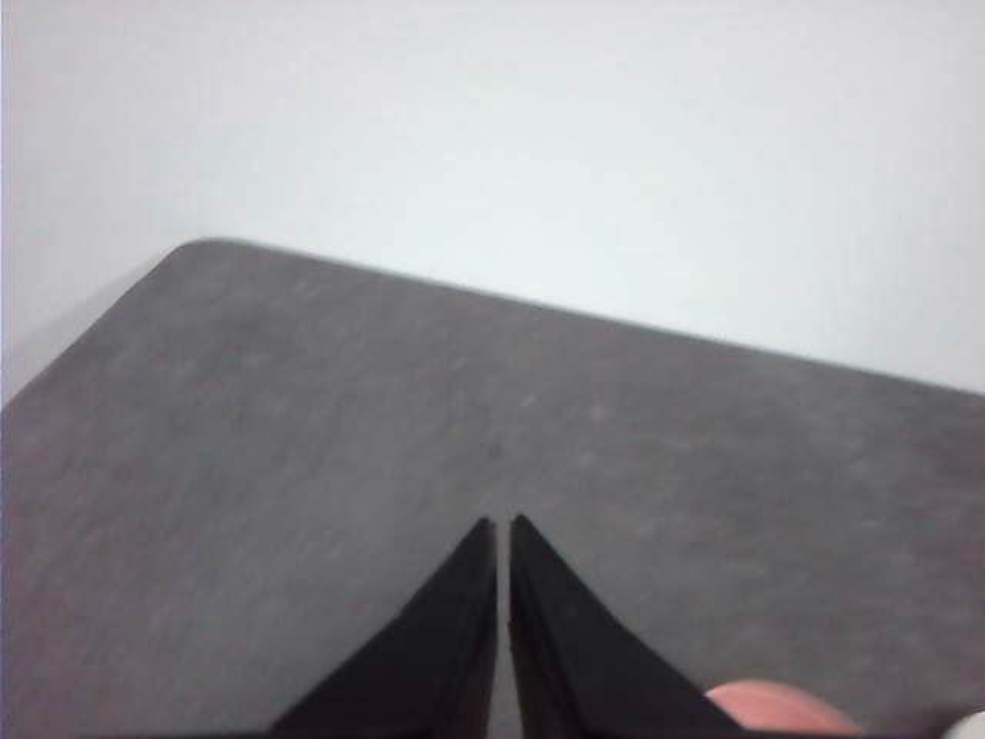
in-plane offset from the tool axis to the red bowl seen at <784, 710> (cm): right 14.0, down 21.4
